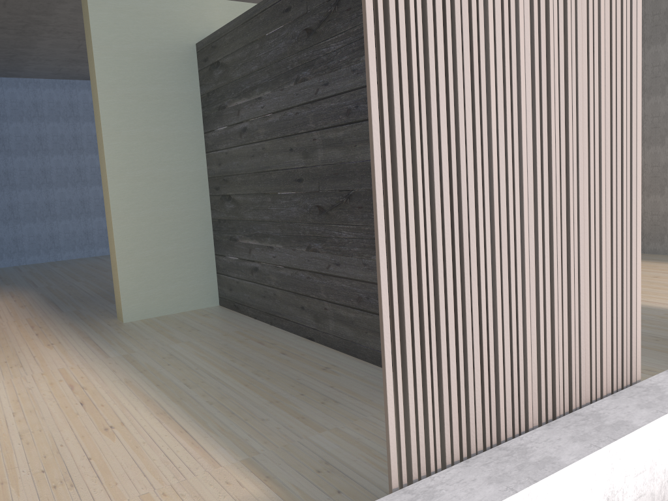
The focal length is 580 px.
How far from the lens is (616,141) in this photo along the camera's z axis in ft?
6.01

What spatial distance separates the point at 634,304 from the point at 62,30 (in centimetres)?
636

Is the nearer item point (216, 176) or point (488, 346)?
point (488, 346)

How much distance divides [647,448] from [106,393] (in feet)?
7.97

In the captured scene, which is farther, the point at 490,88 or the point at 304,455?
the point at 304,455

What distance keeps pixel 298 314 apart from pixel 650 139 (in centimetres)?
441

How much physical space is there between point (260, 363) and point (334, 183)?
1093mm

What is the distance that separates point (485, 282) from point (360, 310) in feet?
5.47

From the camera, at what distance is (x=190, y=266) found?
4.74m

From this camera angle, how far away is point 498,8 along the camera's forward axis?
4.89 feet

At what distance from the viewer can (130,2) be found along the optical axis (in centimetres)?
435

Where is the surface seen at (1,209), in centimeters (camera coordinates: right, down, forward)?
(-491, -61, 854)

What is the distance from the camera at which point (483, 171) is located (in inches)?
59.4

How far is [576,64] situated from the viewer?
1701mm

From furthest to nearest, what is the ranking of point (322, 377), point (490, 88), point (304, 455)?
point (322, 377), point (304, 455), point (490, 88)

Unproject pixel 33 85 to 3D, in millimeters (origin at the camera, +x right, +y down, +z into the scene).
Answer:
(-4495, -2474, 8656)

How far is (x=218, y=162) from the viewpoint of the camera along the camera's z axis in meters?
4.54

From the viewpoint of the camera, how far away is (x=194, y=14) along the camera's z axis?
15.2 ft

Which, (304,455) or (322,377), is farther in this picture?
(322,377)

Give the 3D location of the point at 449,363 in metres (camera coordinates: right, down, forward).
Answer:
(0.30, 0.29, 1.49)

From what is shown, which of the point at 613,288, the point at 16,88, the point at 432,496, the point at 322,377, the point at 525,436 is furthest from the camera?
the point at 16,88

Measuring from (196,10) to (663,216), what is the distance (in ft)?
16.2

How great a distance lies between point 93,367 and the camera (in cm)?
339
